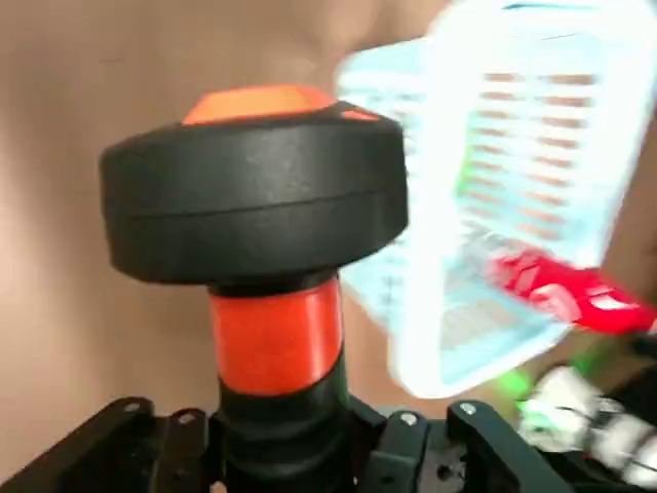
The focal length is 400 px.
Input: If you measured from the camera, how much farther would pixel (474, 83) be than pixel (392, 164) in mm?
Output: ~355 mm.
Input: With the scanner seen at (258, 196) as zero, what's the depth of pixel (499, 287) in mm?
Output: ~399 mm.
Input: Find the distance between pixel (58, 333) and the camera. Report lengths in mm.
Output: ~352 mm.
